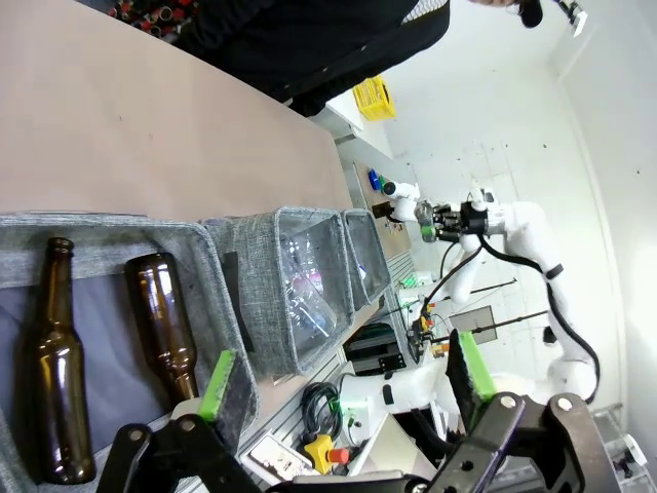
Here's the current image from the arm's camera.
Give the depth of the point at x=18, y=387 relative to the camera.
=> It's about 0.206 metres away.
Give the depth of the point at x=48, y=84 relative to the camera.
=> It's about 0.287 metres away.
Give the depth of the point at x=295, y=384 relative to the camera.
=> It's about 0.600 metres away.
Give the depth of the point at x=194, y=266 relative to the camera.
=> It's about 0.394 metres away.
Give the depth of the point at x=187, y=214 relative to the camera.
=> It's about 0.471 metres away.
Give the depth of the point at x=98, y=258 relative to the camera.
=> It's about 0.316 metres away.
